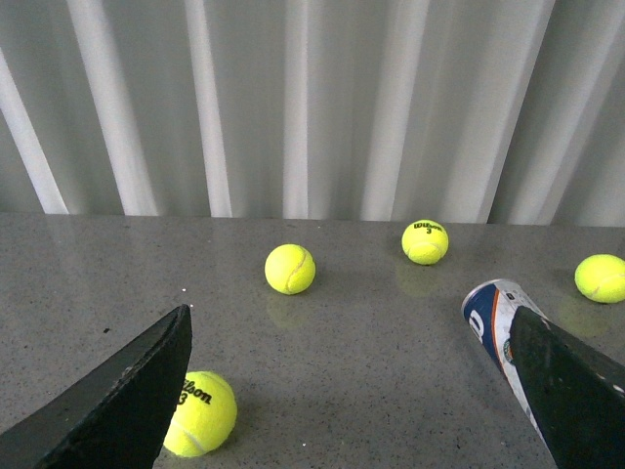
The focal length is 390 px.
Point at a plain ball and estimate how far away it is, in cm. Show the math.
Pixel: (289, 269)
Edge pixels: (265, 269), (315, 269)
Span in the image = 315 - 265 = 50 px
Physical span: about 6.6 cm
Depth = focal length * physical span / span in the image = 390 * 6.6 / 50 = 51.5 cm
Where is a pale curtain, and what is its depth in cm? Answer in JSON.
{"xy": [293, 99], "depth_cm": 60.5}
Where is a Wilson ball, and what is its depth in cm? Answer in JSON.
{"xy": [200, 413], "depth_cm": 30.9}
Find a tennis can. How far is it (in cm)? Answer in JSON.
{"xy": [491, 315], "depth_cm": 38.2}
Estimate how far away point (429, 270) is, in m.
0.600
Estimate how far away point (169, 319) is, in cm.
9.0
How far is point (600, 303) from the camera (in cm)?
54.1
